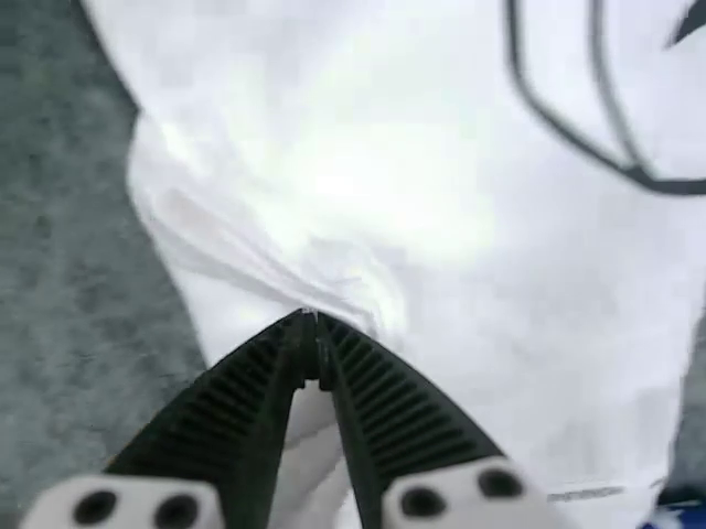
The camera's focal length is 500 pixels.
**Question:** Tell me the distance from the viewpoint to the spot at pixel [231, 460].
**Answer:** It's 8.3 cm away.

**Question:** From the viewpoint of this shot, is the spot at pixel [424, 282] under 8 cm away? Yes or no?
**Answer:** No

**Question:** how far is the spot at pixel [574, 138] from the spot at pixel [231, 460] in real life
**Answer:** They're about 10.8 cm apart.

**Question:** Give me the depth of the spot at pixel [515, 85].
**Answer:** Looks like 12.1 cm.

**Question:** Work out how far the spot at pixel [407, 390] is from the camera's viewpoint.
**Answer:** Approximately 10.1 cm.

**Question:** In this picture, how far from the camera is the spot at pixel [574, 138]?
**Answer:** 12.7 cm from the camera.

